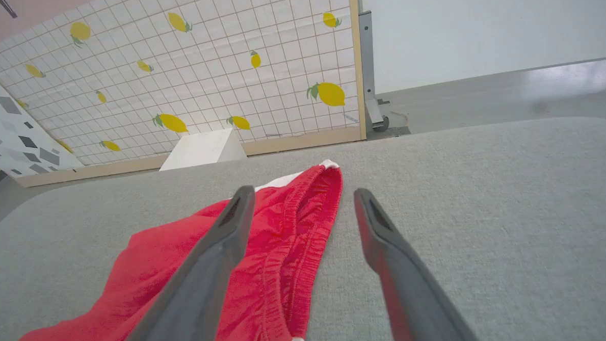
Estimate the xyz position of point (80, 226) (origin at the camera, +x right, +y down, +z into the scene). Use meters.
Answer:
(-0.331, 0.083, 0.357)

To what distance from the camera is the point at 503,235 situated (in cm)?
22.3

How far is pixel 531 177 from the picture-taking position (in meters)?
0.26

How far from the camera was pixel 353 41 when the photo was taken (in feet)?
2.23

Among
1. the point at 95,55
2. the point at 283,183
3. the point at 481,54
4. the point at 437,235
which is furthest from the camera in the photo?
the point at 481,54

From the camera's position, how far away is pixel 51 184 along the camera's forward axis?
1.20 m

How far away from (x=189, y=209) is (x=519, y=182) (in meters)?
0.38

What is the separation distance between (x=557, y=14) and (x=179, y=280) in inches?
47.46

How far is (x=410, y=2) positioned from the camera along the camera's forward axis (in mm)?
771

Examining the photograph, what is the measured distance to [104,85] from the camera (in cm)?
81.3

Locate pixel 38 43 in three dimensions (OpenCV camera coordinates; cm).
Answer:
(-82.5, -39.7, 71.7)

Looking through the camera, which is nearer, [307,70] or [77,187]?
[77,187]

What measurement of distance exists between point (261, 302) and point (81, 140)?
1.21 m

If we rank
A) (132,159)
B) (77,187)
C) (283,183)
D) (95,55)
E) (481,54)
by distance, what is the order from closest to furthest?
(283,183)
(77,187)
(95,55)
(481,54)
(132,159)

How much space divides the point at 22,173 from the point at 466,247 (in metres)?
1.82

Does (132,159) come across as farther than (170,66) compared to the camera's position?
Yes

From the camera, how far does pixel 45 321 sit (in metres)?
0.25

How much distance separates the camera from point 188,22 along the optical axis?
0.67m

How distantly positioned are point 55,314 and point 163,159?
2.888 ft

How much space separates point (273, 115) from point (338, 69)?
0.26 metres

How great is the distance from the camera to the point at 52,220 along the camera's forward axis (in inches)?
15.36

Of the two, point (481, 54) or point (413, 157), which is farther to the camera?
point (481, 54)

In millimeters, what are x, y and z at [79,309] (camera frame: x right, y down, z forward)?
(-238, 149, 251)
